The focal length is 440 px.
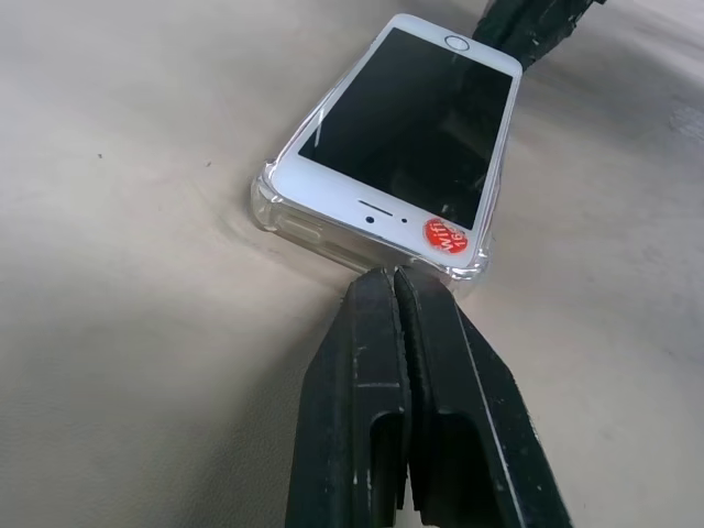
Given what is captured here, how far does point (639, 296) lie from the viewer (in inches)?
5.21

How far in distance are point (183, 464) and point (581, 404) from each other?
0.09 metres

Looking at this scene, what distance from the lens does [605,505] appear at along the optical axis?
0.297 ft

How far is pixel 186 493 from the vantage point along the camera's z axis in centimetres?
7.5

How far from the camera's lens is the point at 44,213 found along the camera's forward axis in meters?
0.10

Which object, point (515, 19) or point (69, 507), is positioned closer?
point (69, 507)

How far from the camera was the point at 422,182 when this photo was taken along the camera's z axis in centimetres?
12.1

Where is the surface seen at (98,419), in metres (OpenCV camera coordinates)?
(-0.046, 0.028, 0.078)

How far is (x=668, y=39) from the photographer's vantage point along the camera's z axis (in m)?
0.27

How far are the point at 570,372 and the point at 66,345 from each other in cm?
11.4

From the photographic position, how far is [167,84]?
131 mm

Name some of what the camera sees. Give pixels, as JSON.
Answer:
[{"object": "clear plastic phone case", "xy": [275, 209]}]

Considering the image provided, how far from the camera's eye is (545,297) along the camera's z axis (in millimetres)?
122

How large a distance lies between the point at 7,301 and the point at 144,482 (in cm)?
4.5

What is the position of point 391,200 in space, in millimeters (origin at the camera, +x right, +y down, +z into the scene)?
(10, -17, 115)

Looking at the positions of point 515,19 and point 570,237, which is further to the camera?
point 515,19

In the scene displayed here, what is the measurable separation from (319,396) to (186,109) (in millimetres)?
103

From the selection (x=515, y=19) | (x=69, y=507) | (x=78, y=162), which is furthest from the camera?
(x=515, y=19)
